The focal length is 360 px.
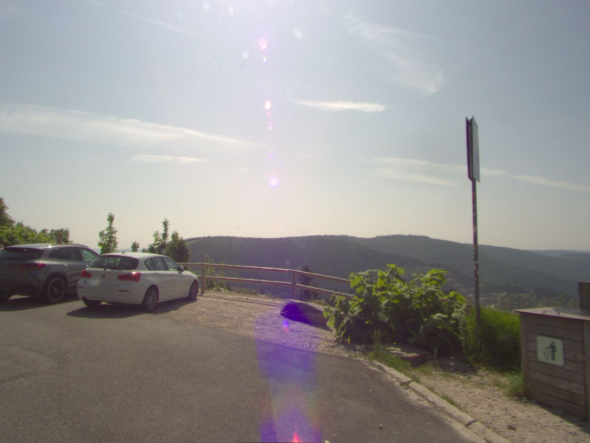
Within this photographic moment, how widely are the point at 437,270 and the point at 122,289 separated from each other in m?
6.81

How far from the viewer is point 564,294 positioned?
218 inches

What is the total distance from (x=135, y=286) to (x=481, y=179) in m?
7.45

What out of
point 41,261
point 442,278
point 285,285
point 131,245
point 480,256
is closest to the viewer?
point 480,256

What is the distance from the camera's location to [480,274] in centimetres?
555

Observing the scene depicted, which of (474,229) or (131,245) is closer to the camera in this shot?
(474,229)

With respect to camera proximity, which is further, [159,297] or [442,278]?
[159,297]

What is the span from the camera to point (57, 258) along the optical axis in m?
9.51

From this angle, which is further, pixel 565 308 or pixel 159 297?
pixel 159 297

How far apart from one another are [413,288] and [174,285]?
653cm

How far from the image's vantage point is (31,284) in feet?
28.8

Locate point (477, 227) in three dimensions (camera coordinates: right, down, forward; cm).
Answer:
(275, 10, 563)

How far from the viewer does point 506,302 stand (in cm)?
600

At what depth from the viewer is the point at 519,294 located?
5.83 metres

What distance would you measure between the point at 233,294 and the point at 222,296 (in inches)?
17.4

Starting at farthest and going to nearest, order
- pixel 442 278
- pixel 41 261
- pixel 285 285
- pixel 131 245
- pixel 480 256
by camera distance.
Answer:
pixel 131 245 > pixel 285 285 > pixel 41 261 > pixel 442 278 > pixel 480 256

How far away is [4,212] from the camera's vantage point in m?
25.4

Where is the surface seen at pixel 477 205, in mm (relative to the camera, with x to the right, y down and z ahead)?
(2752, -235, 5644)

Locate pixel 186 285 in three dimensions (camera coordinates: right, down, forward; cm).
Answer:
(-335, 191, 1097)

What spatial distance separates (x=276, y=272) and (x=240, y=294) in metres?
1.59

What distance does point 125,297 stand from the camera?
27.0ft

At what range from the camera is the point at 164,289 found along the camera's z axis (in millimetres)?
9578

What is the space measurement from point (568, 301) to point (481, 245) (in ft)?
4.85
